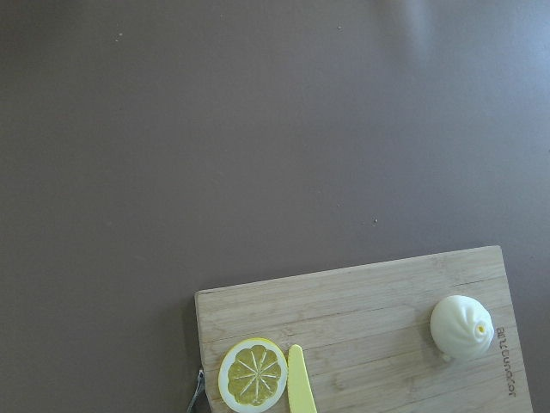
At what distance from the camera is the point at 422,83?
45.9 cm

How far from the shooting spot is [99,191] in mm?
333

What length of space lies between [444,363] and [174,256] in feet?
0.91

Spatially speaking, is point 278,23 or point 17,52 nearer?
point 17,52

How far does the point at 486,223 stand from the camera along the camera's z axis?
17.90 inches

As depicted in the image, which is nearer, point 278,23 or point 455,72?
point 278,23

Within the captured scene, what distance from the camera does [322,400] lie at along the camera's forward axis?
1.129 feet

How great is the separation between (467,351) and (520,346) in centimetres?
10.0

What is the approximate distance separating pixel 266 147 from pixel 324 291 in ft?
0.48

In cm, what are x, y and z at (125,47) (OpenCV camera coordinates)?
(-13.4, -14.5, 35.9)

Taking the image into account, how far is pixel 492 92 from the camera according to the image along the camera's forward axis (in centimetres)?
49.2

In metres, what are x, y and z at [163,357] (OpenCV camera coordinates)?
(-0.091, 0.122, 0.327)

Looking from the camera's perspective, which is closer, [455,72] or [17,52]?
[17,52]

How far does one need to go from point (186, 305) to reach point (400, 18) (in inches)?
15.58

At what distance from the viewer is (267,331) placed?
13.37 inches

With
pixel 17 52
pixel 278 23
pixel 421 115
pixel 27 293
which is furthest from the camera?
pixel 421 115

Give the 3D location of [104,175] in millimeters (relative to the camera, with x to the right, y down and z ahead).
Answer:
(-144, -28, 336)

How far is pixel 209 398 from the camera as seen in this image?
31.8 cm

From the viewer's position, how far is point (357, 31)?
0.44 meters

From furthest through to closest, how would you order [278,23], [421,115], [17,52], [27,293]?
[421,115], [278,23], [17,52], [27,293]

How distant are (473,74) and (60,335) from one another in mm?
515

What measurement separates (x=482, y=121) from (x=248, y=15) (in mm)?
299

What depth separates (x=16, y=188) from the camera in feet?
1.03
